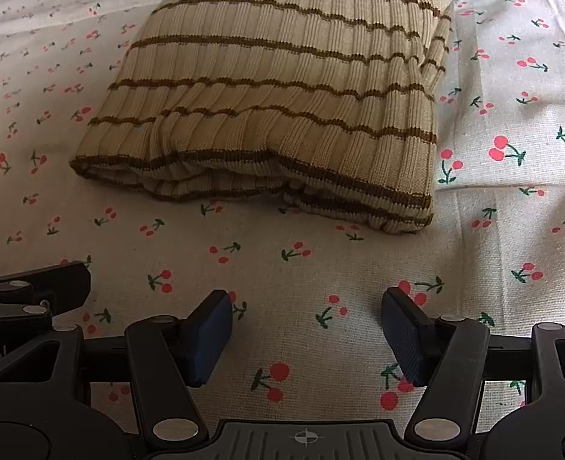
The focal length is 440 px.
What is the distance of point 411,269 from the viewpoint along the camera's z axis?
0.575 ft

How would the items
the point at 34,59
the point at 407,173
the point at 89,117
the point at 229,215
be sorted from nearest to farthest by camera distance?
the point at 407,173, the point at 229,215, the point at 89,117, the point at 34,59

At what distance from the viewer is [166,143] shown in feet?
0.647

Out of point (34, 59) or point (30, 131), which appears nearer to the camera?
point (30, 131)

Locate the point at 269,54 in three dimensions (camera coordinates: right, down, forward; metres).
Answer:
(-0.007, -0.089, 0.215)

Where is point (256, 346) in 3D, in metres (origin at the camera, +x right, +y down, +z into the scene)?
(-0.010, 0.044, 0.163)

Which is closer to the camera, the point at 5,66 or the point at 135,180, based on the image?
the point at 135,180

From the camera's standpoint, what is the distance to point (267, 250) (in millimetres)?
188

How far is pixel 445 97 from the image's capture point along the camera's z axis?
0.708ft

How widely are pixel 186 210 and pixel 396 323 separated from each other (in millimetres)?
127

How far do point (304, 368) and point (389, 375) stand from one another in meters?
0.030

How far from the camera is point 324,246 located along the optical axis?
0.598 ft

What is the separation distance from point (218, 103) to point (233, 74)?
2.2 centimetres

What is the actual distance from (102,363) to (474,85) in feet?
0.713

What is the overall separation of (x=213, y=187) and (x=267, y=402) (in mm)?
103

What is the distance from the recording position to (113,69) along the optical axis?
29.2 centimetres

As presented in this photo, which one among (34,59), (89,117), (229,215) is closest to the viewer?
(229,215)

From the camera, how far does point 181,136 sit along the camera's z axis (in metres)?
0.192

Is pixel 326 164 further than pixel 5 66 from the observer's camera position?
No

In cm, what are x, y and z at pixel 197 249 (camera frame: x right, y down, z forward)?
(-3.8, 0.9, 19.8)

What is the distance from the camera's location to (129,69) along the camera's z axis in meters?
0.229

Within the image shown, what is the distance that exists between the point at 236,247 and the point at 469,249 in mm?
99

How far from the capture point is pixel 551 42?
0.225 m
